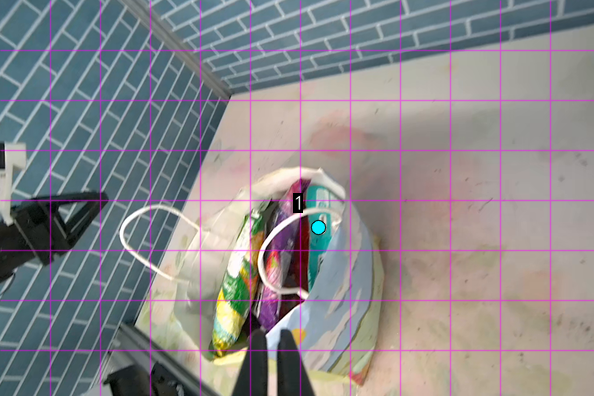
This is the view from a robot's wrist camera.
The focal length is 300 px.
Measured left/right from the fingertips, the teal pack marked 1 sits 0.060 meters to the right.
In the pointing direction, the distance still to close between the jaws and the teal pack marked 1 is 0.208 meters.
